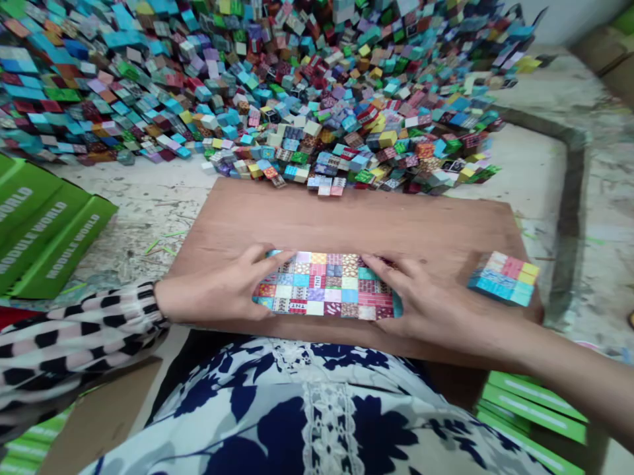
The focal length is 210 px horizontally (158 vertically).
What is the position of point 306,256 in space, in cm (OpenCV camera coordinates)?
(-1.5, 3.4, 28.0)

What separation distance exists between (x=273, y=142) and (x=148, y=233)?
295mm

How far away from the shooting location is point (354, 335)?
27.7 cm

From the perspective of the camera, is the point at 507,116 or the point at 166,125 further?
the point at 507,116

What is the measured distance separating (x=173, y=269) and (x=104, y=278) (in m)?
0.111

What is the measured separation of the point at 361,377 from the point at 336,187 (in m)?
0.333

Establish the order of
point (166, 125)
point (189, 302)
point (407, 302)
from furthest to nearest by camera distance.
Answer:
point (166, 125)
point (407, 302)
point (189, 302)

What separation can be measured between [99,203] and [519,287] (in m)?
0.648

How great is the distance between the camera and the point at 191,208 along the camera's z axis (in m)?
0.357

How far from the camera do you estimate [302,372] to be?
194 mm

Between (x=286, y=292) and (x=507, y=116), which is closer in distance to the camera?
(x=286, y=292)

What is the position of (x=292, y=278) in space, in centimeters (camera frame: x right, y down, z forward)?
(-3.3, 7.0, 26.5)

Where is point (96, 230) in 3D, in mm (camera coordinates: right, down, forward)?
(-374, -17, 309)

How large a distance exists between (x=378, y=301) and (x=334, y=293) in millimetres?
54

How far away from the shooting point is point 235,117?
40.6cm

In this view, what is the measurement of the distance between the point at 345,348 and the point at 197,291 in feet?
0.590

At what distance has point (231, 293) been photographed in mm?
193

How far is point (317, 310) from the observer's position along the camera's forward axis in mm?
248

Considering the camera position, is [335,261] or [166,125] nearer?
[335,261]

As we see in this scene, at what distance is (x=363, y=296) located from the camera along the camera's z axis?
0.264m

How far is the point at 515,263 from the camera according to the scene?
1.106 ft

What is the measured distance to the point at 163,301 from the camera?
6.36 inches

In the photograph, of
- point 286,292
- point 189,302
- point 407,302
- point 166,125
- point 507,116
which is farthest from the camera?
point 507,116
